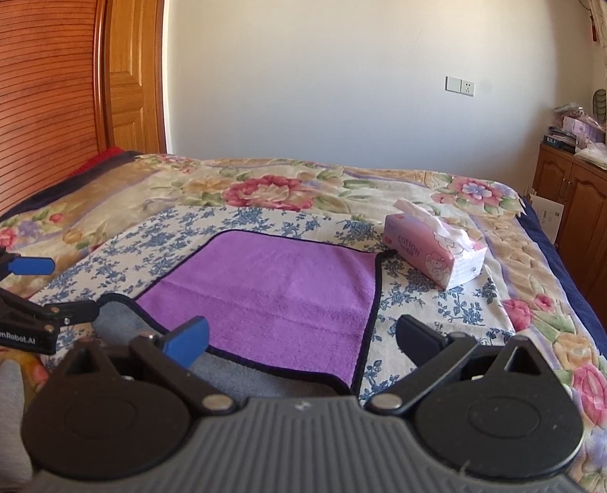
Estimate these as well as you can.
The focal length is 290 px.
Figure out whether the wooden door at pixel <127, 77> or the pink tissue box at pixel <434, 251> is nearer the camera.
Options: the pink tissue box | the wooden door
the pink tissue box
Need depth of pixel <300, 165> from the camera.
Options: 7 ft | 3 ft
3 ft
Depth to pixel <350, 61>, please. Report lengths in feet. Roughly is fine.
4 ft
Figure out whether pixel <271, 155> or pixel <481, 154> is nearer the camera.
Options: pixel <481, 154> | pixel <271, 155>
pixel <481, 154>
What is the depth value of pixel <519, 190>?
Options: 14 ft | 5 ft | 8 ft
5 ft
How far away does pixel <284, 118> sit from the point where this was shot?
Options: 5 ft | 11 ft
5 ft
How far from the camera would you say pixel <223, 73> is?
Options: 2 ft | 3 ft | 9 ft | 5 ft
5 ft
